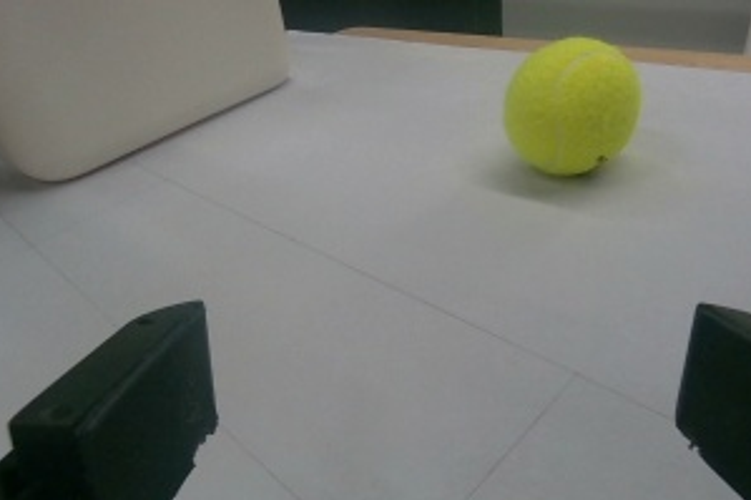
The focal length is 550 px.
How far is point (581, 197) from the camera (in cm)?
27.5
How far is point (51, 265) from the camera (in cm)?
29.9
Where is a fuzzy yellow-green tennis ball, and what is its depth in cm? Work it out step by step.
Position in the image: (573, 94)
Edges: (572, 38), (572, 174)
Apparent size = 174 − 38 = 136 px
True size ≈ 6.3 cm
Depth = focal length × true size / apparent size = 550 × 6.3 / 136 = 25.5 cm
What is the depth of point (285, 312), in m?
0.24
